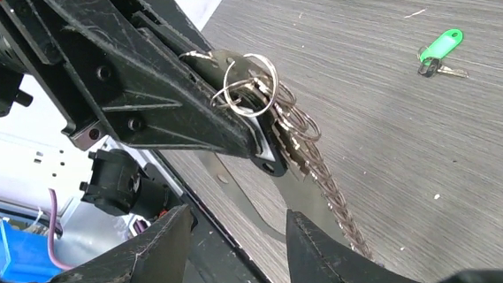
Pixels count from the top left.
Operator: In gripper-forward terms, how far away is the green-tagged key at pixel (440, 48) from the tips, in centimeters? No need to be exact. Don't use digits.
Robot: twenty-eight centimetres
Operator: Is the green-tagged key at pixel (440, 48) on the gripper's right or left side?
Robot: right
